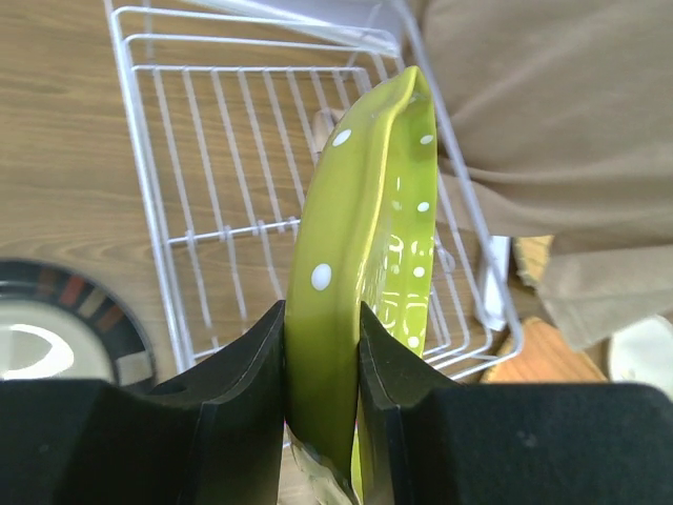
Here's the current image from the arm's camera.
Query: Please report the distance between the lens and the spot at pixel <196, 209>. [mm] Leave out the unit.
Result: 418
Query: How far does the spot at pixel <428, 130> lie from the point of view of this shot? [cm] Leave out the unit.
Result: 20.7
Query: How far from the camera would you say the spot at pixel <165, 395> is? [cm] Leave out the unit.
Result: 6.7
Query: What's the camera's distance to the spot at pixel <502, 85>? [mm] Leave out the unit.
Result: 371
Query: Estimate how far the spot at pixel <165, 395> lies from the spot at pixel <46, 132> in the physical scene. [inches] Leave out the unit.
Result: 16.8
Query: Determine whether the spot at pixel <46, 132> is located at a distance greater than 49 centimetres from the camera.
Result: Nope
